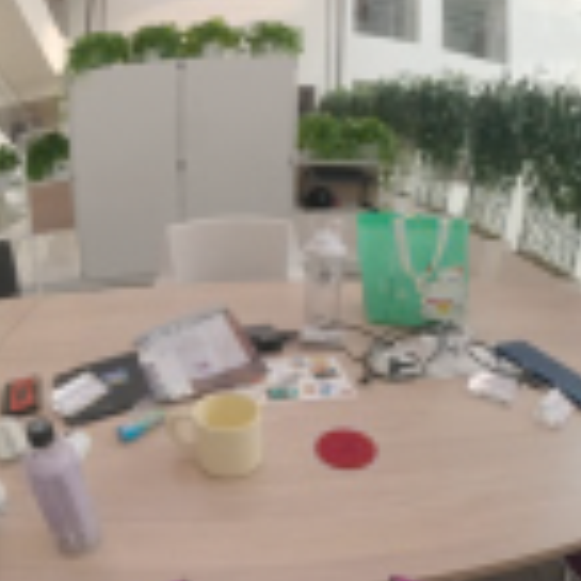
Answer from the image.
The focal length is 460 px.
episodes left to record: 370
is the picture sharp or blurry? it's pretty blurry and low-res, so fine details are lost.
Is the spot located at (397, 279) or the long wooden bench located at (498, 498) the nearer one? Looks like the long wooden bench.
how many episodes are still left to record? 370 episodes
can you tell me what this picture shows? a cluttered wooden table with a mug, bottles, a bag, papers and cables, with cabinets and leafy plants behind it.
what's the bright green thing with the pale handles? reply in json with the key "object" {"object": "tote bag"}
